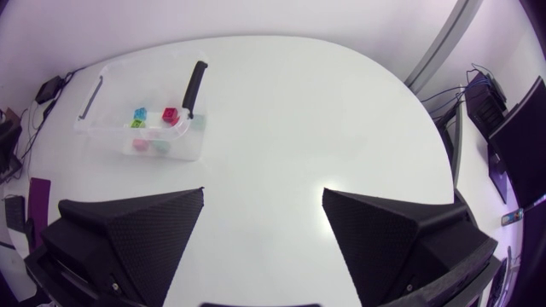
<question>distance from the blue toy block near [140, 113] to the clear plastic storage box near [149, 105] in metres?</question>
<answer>0.035</answer>
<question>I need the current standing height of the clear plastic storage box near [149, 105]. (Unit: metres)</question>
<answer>0.182</answer>
